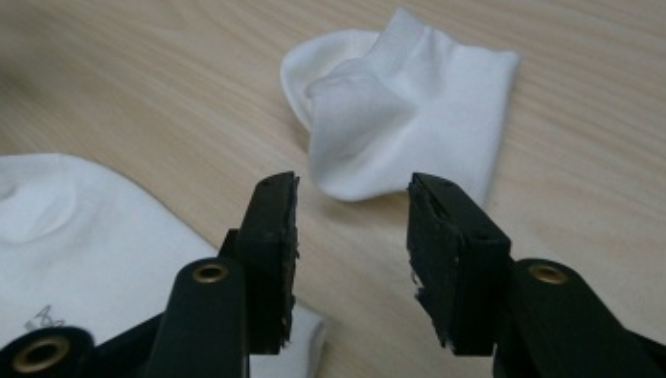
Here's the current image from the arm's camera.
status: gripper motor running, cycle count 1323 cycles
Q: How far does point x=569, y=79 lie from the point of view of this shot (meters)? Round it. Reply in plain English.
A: Approximately 0.20 meters.
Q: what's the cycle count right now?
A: the cycle count is 1323 cycles.
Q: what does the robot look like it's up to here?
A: it looks like the gripper is reaching to pick up a white sock from the table.
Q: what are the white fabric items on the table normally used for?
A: wearing on your feet
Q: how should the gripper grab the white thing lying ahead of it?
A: pinch a fold of the fabric gently
